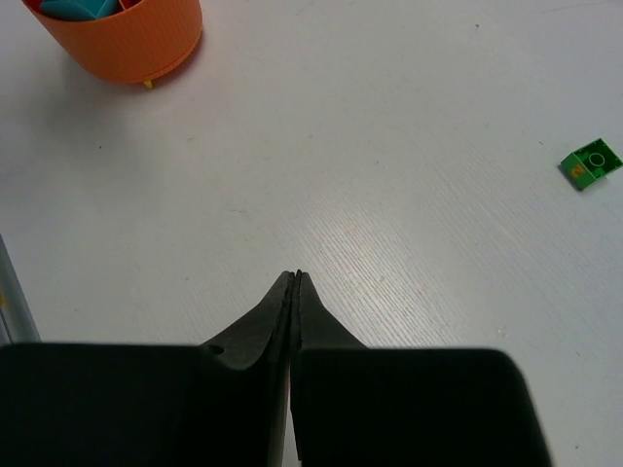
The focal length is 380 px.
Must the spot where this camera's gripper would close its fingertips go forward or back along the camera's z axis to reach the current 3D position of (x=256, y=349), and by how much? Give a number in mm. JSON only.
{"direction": "back", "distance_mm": 73}

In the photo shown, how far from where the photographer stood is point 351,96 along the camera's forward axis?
392 millimetres

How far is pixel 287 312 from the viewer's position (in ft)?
0.336

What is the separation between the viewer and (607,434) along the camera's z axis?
28.4cm

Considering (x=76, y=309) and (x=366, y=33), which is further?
(x=366, y=33)

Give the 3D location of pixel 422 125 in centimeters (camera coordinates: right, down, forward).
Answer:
(11.0, -11.3, 37.7)

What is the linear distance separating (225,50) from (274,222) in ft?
0.704

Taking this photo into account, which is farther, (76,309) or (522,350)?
(76,309)

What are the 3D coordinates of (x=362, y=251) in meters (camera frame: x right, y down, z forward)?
(0.045, 0.011, 0.340)

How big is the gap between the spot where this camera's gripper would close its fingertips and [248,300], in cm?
19.1

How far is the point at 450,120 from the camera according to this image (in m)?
0.377

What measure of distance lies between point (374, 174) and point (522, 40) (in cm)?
22.8

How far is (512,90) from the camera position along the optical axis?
384 millimetres

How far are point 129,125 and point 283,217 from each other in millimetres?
196

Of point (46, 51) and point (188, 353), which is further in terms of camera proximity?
point (46, 51)

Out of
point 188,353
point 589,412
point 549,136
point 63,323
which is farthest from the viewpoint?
point 549,136

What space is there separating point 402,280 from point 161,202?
0.237 meters

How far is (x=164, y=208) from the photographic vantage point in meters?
0.363

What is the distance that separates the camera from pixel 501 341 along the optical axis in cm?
30.9

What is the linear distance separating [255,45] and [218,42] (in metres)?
0.043

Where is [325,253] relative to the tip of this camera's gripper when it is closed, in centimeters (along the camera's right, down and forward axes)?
(1.9, -0.4, 19.1)

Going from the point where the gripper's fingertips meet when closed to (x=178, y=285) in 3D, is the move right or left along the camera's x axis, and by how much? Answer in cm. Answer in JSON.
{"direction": "left", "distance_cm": 11.2}

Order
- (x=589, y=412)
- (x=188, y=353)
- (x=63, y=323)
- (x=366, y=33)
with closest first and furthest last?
(x=188, y=353), (x=589, y=412), (x=63, y=323), (x=366, y=33)

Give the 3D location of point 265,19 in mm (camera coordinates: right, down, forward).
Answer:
(-53, -250, 430)

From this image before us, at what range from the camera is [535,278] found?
12.75 inches

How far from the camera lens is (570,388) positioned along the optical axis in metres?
0.295

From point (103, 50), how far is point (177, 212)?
6.25 inches
